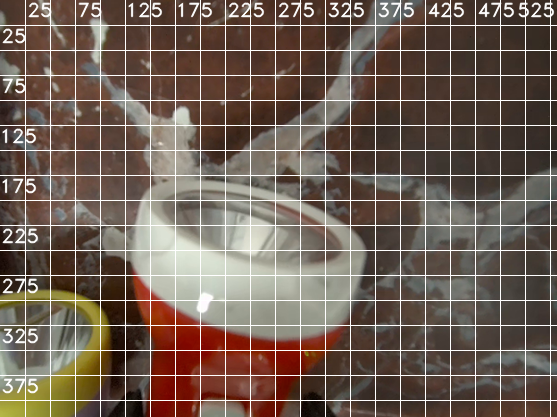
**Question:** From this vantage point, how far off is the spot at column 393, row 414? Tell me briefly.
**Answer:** 11.5 centimetres, roughly.

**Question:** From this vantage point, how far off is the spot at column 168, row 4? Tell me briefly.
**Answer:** Maybe 8.0 centimetres.

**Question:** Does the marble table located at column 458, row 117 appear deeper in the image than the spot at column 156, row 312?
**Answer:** yes

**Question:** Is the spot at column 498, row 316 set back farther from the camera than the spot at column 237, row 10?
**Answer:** yes

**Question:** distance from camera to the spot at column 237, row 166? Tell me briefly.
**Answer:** It's 9.1 centimetres away.

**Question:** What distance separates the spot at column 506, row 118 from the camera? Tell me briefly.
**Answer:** Around 9.7 centimetres.

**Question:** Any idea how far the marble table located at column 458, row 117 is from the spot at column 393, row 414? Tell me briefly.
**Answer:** Roughly 9.2 centimetres.

